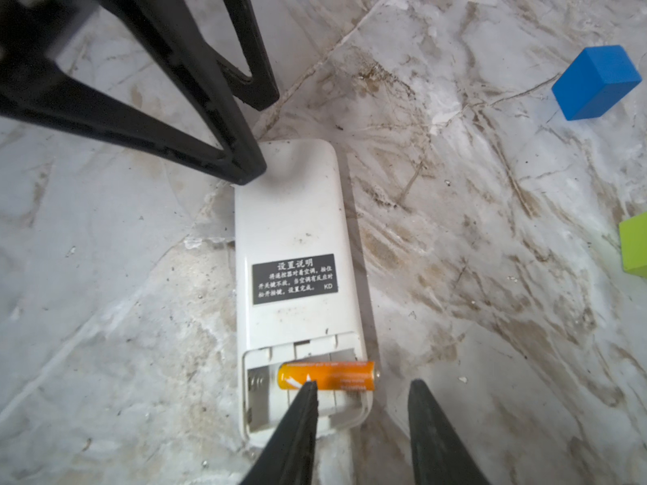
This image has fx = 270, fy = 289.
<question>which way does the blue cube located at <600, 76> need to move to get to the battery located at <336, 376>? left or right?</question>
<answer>left</answer>
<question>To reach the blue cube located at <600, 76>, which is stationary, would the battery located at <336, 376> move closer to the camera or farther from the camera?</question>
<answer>farther</answer>
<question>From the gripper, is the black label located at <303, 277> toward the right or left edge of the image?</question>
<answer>left</answer>
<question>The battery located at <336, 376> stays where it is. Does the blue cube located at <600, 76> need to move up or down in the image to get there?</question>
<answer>down</answer>
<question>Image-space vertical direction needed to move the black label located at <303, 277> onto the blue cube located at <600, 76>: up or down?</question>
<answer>up</answer>
